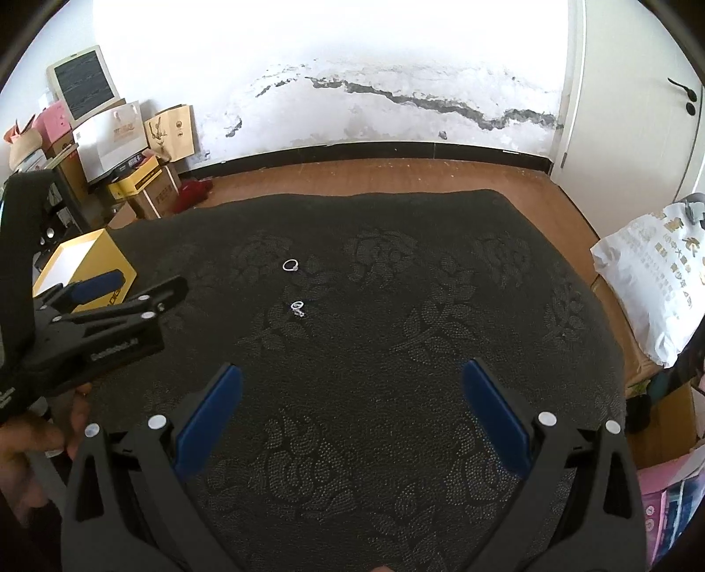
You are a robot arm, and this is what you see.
**Report the depth value at the surface at (278, 170). Give it in cm. Roughly is fine.**
145

**So how far away from us is the surface at (291, 478) in this picture, in cm? Roughly is fine.**
18

**How much farther away does the surface at (193, 121) sit than the surface at (333, 488), in cm? Roughly is fine.**
102

**need distance the surface at (278, 170) to the surface at (333, 488)
Give it in cm. Roughly is fine.**
160

